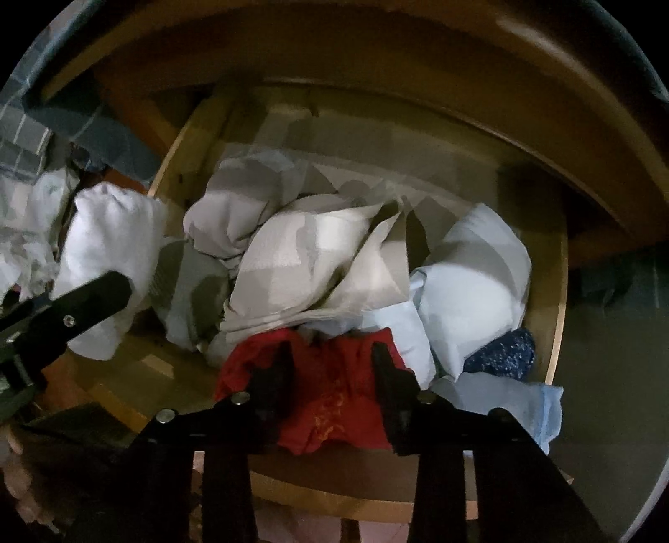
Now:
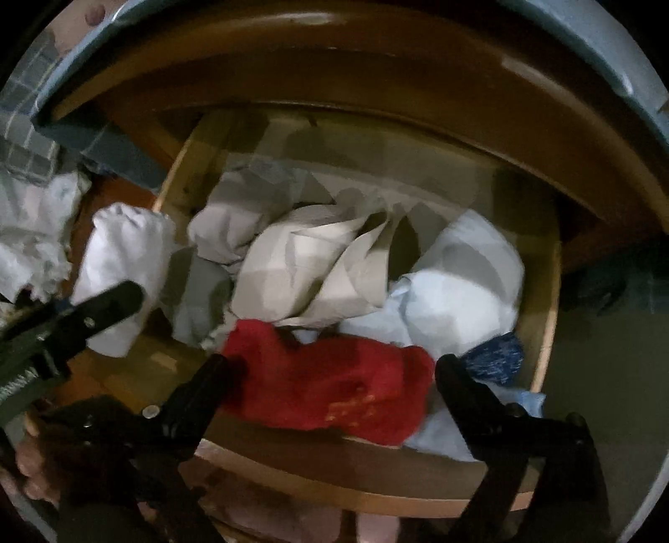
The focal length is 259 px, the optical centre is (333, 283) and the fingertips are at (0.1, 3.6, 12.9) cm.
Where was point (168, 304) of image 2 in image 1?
[161, 303]
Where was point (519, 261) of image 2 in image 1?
[527, 256]
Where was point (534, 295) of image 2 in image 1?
[541, 291]
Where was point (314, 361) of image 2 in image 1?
[337, 357]
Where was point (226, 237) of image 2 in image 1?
[226, 228]
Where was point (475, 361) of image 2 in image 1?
[492, 356]
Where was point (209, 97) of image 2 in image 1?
[213, 76]
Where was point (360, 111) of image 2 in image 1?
[370, 90]
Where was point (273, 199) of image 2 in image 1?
[278, 186]
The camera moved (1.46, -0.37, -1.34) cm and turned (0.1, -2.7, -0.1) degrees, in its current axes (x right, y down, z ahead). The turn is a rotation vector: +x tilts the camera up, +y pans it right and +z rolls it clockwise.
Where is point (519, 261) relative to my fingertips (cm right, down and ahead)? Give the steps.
In image 1: (527, 256)
Lens distortion: too large to triangulate
Depth ≈ 17.8 cm
Right of the camera ≈ 15.9 cm
Down from the camera ≈ -1.9 cm
Offset = (right, down, depth) − fingertips = (15.9, -1.9, 17.8) − (0.1, 3.6, 12.9) = (15.8, -5.5, 4.9) cm
Would closing now pinch that exact spot? no
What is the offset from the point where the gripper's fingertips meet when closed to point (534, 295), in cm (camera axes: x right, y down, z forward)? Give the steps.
In image 1: (541, 291)
Lens distortion: too large to triangulate
Depth ≈ 17.0 cm
Right of the camera ≈ 17.1 cm
Down from the camera ≈ 1.0 cm
Offset = (right, down, depth) − fingertips = (17.1, 1.0, 17.0) − (0.1, 3.6, 12.9) = (17.0, -2.6, 4.1) cm
Would closing now pinch that exact spot? no
